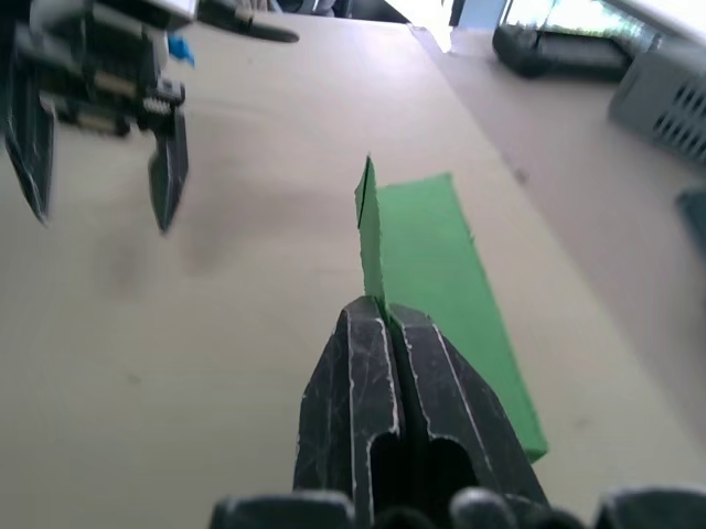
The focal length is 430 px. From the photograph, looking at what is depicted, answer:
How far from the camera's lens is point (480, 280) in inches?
6.13

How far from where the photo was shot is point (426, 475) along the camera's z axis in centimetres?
6.0

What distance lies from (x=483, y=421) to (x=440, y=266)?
9.2cm

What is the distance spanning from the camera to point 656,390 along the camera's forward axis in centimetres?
24.4

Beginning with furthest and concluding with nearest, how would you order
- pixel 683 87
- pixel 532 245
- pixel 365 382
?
1. pixel 683 87
2. pixel 532 245
3. pixel 365 382

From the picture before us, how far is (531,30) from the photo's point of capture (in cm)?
57.8

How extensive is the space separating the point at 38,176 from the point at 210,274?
0.10 m

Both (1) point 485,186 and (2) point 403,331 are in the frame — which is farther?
(1) point 485,186

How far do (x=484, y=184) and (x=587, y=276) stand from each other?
0.369 ft

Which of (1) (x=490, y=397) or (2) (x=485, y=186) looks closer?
(1) (x=490, y=397)

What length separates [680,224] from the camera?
1.224 feet

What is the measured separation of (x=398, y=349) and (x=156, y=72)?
8.53 inches

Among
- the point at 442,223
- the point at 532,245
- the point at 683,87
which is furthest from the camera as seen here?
the point at 683,87

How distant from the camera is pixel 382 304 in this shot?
87 mm

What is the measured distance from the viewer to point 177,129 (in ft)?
0.78

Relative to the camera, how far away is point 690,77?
17.14 inches

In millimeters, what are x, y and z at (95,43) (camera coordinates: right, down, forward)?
(-125, -105, 207)

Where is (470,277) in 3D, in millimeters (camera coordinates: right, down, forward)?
(41, 6, 154)

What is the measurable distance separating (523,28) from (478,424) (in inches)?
25.77

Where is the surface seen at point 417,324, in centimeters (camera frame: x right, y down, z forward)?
(1.1, 1.2, 7.8)

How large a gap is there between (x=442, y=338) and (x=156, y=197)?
0.21 meters

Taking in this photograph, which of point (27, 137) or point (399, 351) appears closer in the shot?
point (399, 351)

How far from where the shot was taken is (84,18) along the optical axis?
0.20m
